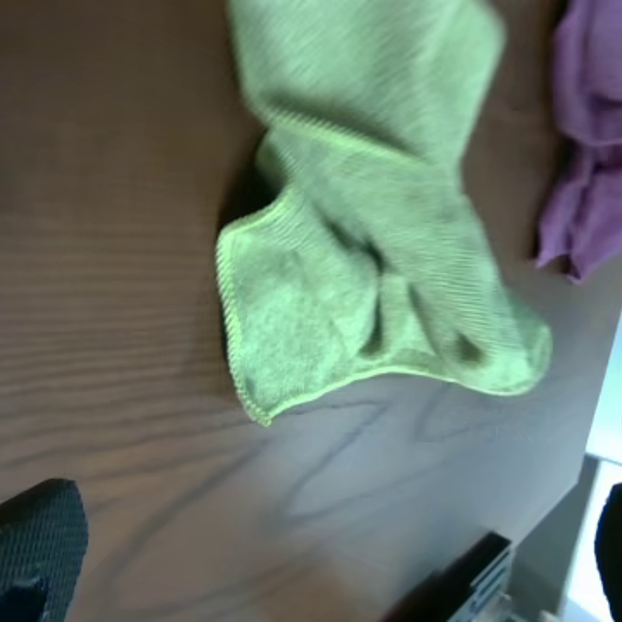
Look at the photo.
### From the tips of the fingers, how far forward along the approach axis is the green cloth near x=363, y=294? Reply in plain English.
The gripper's remaining advance to be level with the green cloth is 17.0 cm.

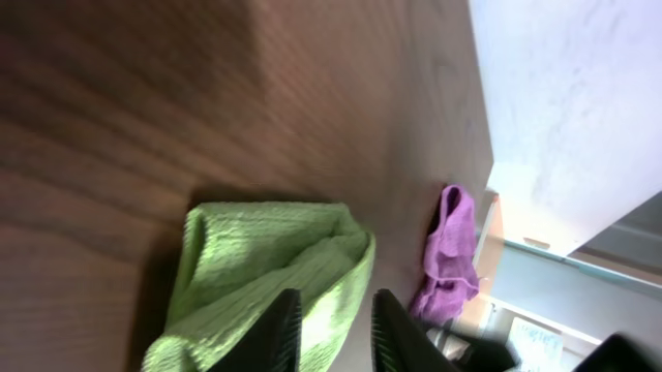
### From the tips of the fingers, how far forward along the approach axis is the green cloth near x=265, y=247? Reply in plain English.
The gripper's remaining advance to be level with the green cloth is 7.0 cm.

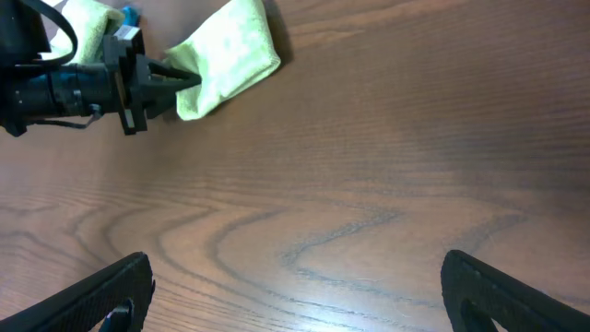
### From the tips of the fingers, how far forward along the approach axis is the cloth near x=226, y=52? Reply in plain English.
The gripper's remaining advance to be level with the cloth near x=226, y=52 is 30.1 cm.

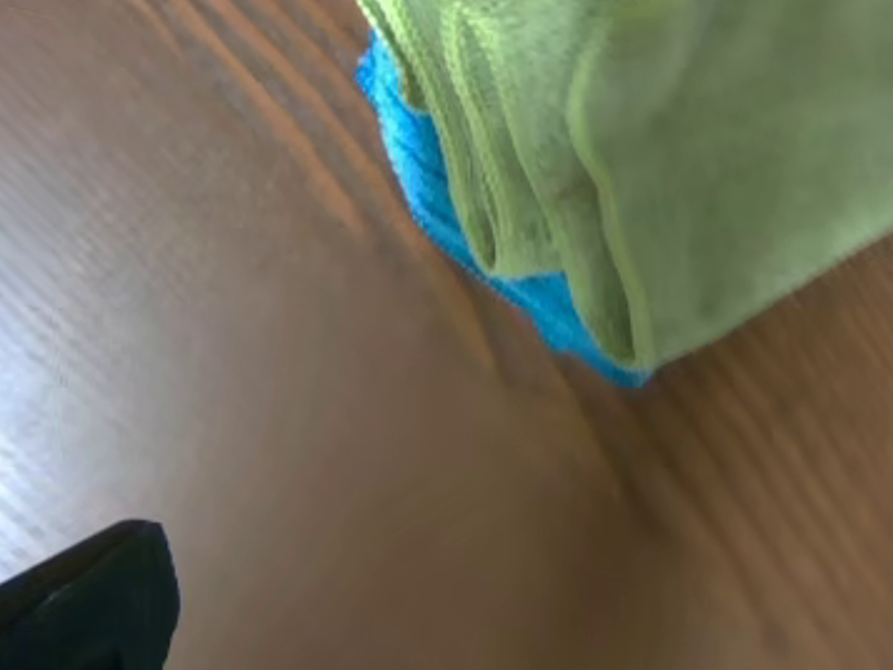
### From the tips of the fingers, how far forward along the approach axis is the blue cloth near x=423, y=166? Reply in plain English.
The gripper's remaining advance to be level with the blue cloth near x=423, y=166 is 15.2 cm.

